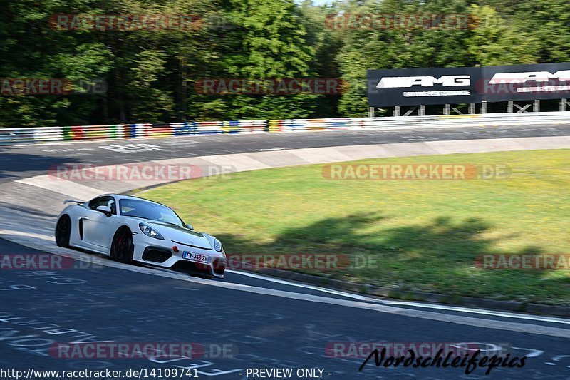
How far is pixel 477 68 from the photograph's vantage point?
166 ft

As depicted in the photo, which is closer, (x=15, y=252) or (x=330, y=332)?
(x=330, y=332)

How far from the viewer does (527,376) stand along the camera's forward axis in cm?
575

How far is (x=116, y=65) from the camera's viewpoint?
160ft

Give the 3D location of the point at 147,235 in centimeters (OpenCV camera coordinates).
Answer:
(-218, 73, 1052)

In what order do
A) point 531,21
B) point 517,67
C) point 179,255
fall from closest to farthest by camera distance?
point 179,255 < point 517,67 < point 531,21

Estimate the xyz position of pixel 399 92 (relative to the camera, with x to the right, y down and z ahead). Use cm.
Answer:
(876, -748, 5059)

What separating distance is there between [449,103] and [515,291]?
42.1 m

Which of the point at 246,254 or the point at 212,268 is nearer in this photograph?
the point at 212,268

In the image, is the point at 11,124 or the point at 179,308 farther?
the point at 11,124

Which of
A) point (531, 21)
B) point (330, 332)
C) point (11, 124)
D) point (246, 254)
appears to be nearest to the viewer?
point (330, 332)

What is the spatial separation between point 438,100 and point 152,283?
44672 millimetres

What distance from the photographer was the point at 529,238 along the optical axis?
15.5m

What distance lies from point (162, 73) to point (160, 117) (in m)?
3.59

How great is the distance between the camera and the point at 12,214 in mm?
17344

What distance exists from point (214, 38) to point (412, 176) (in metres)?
32.2

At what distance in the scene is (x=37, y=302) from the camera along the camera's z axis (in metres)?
7.63

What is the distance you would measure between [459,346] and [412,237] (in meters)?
9.22

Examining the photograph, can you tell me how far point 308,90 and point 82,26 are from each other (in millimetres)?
20763

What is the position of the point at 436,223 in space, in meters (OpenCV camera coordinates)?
(4.02, 0.89, 17.52)

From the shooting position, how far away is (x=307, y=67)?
5725 cm

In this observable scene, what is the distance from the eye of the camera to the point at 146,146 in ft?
119

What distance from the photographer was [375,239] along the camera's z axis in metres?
15.7
